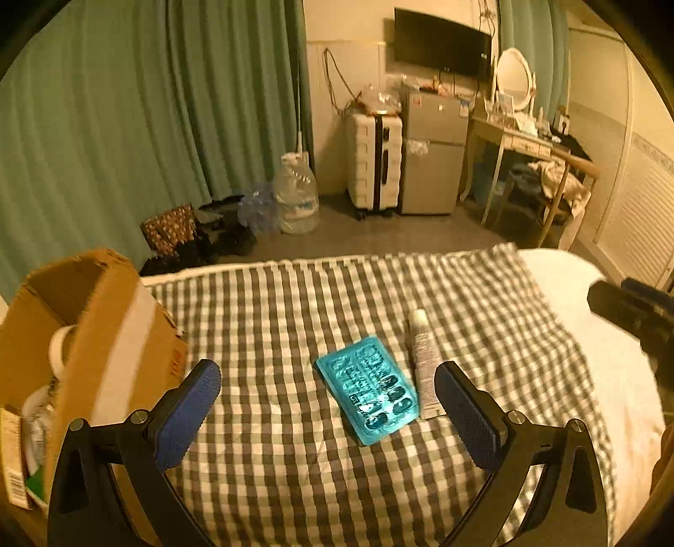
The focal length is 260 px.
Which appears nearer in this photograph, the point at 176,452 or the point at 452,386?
the point at 176,452

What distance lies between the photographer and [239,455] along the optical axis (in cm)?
18.1

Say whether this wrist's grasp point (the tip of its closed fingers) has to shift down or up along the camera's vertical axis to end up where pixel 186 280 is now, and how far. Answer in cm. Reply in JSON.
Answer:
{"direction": "up", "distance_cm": 4.6}

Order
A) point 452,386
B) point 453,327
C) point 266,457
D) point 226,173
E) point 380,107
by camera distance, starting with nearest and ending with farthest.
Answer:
point 452,386 < point 266,457 < point 453,327 < point 380,107 < point 226,173

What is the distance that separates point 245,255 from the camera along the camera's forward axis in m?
1.342

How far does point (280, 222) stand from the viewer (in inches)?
55.90

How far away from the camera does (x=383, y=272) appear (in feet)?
1.018

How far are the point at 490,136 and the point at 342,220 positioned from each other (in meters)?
1.147

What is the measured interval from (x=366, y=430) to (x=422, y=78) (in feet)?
6.159

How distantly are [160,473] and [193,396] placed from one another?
38 millimetres

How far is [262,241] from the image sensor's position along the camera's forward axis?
142.4 cm

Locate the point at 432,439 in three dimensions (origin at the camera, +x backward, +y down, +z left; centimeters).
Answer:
(-18.1, 12.8, -9.1)

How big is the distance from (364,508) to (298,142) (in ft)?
6.081

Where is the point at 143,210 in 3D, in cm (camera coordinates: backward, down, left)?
(-116.7, -45.0, 104.5)

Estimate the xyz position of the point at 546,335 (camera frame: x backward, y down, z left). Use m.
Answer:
(-0.230, 0.057, -0.273)

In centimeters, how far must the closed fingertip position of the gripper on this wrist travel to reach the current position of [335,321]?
14.7

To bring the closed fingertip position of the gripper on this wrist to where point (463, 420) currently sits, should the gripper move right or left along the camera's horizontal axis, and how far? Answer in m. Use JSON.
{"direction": "right", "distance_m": 0.049}

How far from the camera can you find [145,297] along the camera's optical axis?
0.184 m

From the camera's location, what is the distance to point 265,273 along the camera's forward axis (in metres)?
0.314

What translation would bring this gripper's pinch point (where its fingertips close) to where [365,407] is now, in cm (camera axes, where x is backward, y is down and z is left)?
(-7.7, 6.8, -3.5)

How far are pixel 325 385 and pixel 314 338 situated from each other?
53 mm

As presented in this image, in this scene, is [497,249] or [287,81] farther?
[287,81]

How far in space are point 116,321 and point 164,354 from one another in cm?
7.0

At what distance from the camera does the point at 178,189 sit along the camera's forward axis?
148.2 centimetres

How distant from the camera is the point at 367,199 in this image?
145.5 centimetres

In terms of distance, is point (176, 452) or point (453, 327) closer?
point (176, 452)

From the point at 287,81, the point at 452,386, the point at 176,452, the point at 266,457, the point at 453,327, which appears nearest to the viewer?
the point at 176,452
